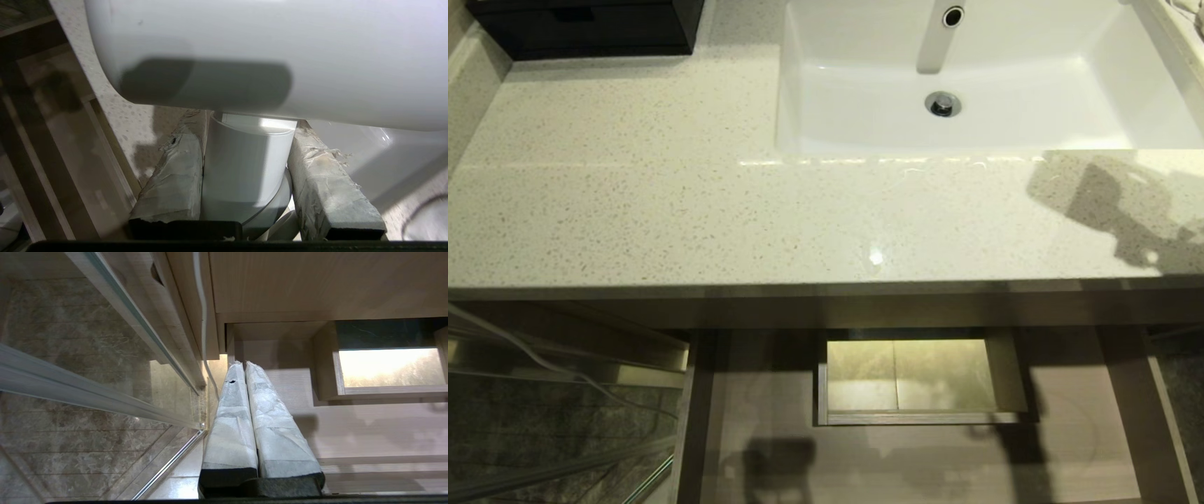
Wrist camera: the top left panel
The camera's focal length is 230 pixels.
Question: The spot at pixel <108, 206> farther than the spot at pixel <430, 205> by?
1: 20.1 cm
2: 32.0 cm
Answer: 2

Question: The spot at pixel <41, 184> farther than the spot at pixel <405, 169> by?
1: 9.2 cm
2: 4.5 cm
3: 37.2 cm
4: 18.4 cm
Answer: 4

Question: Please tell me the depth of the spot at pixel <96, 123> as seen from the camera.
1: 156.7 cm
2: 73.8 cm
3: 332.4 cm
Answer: 2

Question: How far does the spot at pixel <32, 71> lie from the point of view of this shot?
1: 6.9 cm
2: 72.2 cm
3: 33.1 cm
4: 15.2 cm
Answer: 2

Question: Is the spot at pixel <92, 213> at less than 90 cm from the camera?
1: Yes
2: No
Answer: 1

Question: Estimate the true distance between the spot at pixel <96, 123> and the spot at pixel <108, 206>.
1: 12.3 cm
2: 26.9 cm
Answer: 2

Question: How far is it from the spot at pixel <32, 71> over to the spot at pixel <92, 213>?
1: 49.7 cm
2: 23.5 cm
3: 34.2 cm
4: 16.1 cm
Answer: 1

